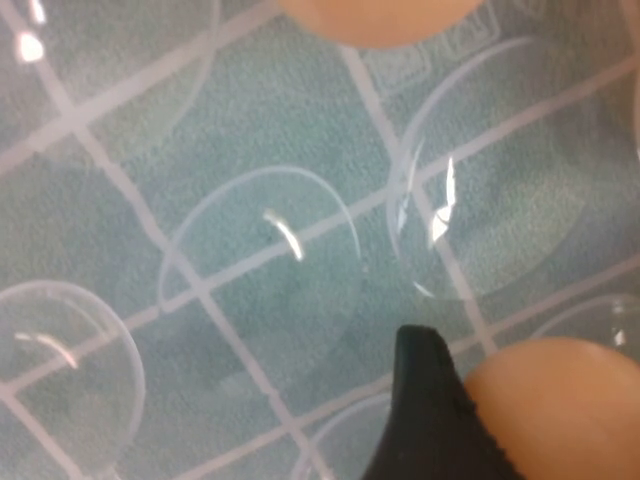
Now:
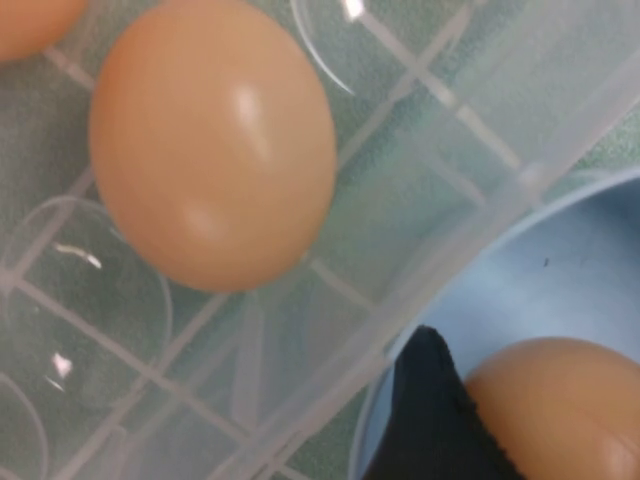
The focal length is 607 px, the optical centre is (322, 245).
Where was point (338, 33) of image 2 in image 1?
out of view
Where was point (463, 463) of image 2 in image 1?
on the gripper
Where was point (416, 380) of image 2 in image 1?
on the gripper
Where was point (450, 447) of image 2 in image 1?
on the gripper
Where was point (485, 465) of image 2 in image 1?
on the gripper
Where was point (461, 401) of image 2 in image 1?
on the gripper
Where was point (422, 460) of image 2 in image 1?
on the gripper
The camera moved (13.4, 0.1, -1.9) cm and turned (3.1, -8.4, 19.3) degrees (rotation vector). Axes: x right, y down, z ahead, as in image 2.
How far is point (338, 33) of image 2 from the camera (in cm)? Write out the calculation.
Match in image 1: out of view, so can't triangulate
Estimated depth: about 14.5 cm
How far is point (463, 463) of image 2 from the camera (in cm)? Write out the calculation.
Match in image 1: it moves with the camera, so can't triangulate
Estimated depth: about 6.7 cm
